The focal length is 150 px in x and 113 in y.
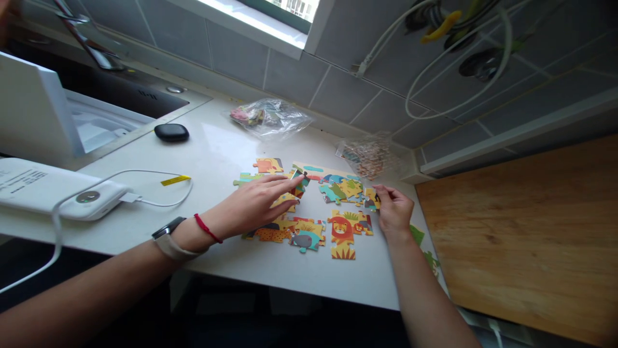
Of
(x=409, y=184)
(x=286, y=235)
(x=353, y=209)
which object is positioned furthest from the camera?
(x=409, y=184)

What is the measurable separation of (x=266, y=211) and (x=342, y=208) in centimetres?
20.8

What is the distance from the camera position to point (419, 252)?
0.278 meters

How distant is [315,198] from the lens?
34.6 centimetres

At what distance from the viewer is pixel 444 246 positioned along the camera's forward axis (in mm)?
361

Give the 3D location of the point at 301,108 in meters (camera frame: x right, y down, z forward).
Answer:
(-0.009, -0.250, 0.464)

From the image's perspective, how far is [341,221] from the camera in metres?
0.331

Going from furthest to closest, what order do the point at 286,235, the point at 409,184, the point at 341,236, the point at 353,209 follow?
the point at 409,184
the point at 353,209
the point at 341,236
the point at 286,235

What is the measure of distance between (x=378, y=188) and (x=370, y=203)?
0.050 metres

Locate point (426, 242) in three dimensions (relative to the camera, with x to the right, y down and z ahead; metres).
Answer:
(0.304, 0.242, 0.375)

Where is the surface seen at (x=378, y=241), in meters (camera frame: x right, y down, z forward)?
(0.164, 0.211, 0.332)

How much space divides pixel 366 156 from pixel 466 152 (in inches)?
8.93

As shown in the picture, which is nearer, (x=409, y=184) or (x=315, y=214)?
(x=315, y=214)

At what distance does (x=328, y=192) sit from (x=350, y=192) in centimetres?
6.8

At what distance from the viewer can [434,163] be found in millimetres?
430

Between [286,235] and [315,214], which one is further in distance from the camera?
[315,214]

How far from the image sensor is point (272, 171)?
35.5 centimetres

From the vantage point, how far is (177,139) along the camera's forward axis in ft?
1.036

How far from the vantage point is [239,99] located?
481mm

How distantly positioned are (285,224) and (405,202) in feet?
0.835

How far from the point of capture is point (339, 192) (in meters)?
0.375

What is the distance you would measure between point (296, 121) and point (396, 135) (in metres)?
0.386

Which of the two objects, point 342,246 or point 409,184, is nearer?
point 342,246
